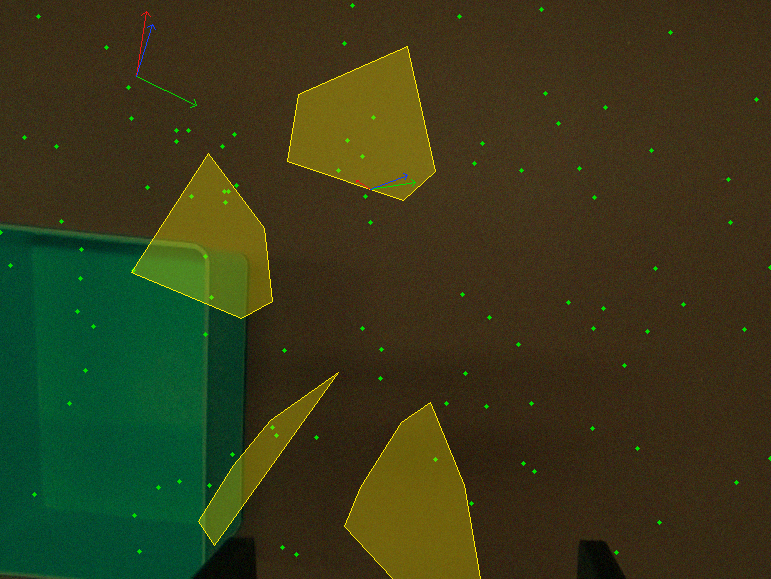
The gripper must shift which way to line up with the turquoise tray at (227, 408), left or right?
left
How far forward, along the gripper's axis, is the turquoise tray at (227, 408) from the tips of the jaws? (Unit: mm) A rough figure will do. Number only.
349
